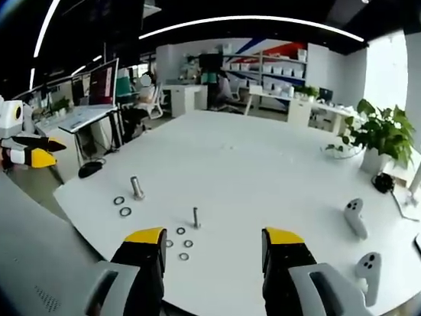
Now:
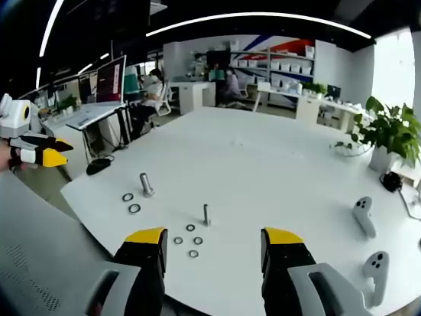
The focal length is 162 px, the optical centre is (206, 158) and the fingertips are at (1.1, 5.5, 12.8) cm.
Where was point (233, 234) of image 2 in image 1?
[224, 237]
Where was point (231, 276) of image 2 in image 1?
[222, 278]
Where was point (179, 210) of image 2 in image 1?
[170, 213]
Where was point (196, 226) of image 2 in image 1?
[186, 229]
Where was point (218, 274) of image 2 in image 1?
[210, 276]
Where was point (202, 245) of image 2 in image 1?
[192, 248]
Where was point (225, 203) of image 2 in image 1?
[216, 205]
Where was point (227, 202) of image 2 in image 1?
[217, 205]
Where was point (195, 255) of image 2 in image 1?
[185, 258]
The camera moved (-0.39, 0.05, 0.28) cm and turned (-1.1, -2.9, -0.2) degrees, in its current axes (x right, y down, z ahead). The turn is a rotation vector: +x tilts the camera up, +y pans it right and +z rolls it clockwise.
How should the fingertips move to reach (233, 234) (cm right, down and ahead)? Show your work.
Same point in image 1: (224, 237)
Lens distortion: small
With the camera's turn undone = (224, 237) rotated by (1.1, 2.9, 0.2) degrees = (232, 234)
Parallax in x = 232 - 233 = -1 px, too small to triangulate
Depth: about 30.6 cm
Right of the camera: about 5.5 cm
Down from the camera: about 15.7 cm
From the fingertips = (right, down, depth) - fingertips = (5.5, 15.7, 30.6) - (1.1, 5.5, 12.8) = (4.4, 10.2, 17.8) cm
Is that point where the fingertips would close? no
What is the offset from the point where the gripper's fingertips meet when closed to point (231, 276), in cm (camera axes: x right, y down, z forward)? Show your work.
Same point in image 1: (222, 278)
Lens distortion: too large to triangulate
Depth: about 22.5 cm
Right of the camera: about 4.2 cm
Down from the camera: about 20.6 cm
From the fingertips = (right, down, depth) - fingertips = (4.2, 20.6, 22.5) - (1.1, 5.5, 12.8) = (3.1, 15.1, 9.7) cm
Is that point where the fingertips would close? no
